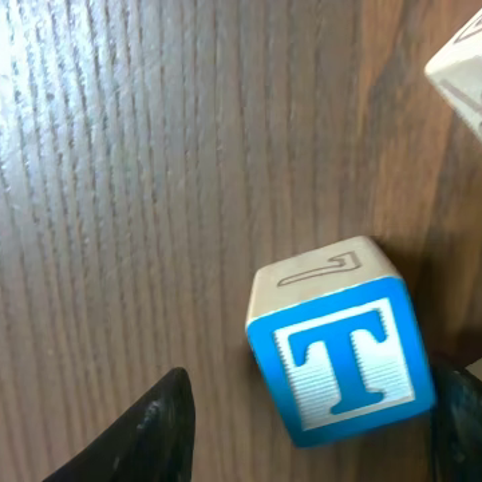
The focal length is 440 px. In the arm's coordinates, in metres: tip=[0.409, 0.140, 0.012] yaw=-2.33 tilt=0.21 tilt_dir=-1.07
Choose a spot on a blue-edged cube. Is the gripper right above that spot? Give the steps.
Blue-edged cube: pixel (332, 326)
Where the gripper would land: (296, 398)
Offset right in the image: about 0.007 m
Offset up in the image: about 0.022 m
Image right, in the arm's axes = (cos(yaw), sin(yaw)) = (cos(-2.33), sin(-2.33)) = (-0.688, -0.725)
Image up, in the arm's axes = (-sin(yaw), cos(yaw)) = (0.725, -0.688)
Move = offset right * image right + offset up * image up = 0.007 * (-0.688, -0.725) + 0.022 * (0.725, -0.688) = (0.011, -0.020) m
Goal = tip + move = (0.409, 0.140) + (0.011, -0.020) = (0.420, 0.120) m
Length of the move = sqrt(0.011^2 + (-0.020)^2) = 0.023 m
Lined up (within 0.02 m)? 0.023 >= 0.02, so no
